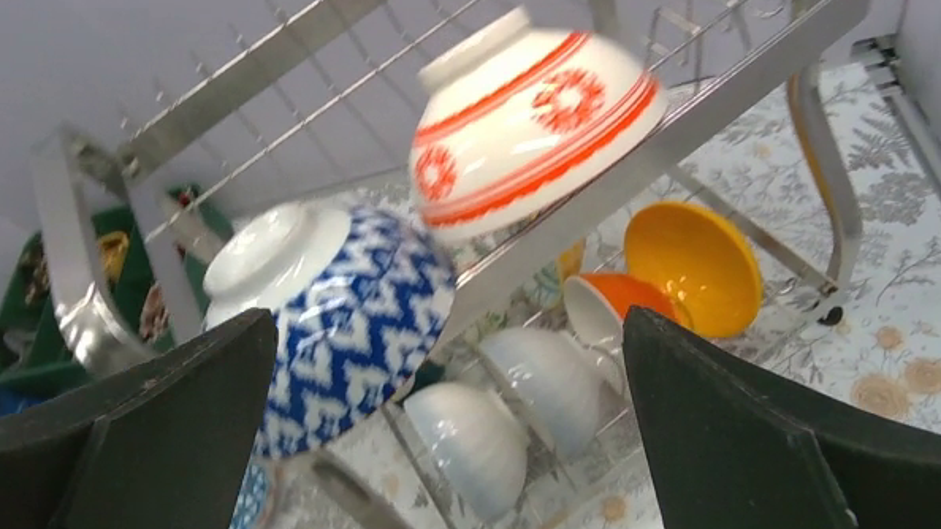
Question: Compared with the jaws, is the red-white patterned bowl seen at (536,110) on the left or the right?
Answer: Right

Question: How far does the TCP still need to travel forward to reach the level of the red-white patterned bowl?
Answer: Roughly 8.9 cm

